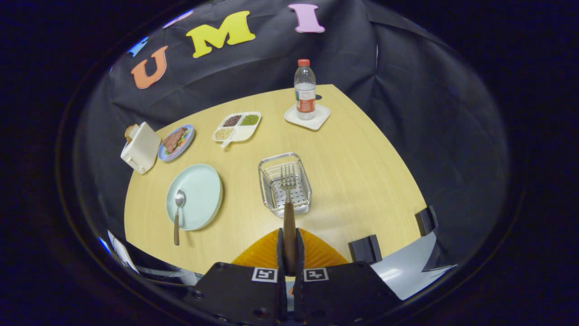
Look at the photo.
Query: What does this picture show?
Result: A gripper holds a fork over a small wire basket on a wooden table, with a plate and spoon, a bottle, and dishes of food around it.
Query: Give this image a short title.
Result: Gripper holding fork above table
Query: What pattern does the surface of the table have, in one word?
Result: Woodgrain
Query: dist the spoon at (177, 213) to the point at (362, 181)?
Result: 48.5 cm
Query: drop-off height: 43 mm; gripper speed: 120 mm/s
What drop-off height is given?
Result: The drop-off height is 43 mm.
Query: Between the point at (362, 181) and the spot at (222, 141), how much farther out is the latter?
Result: 13.4 cm
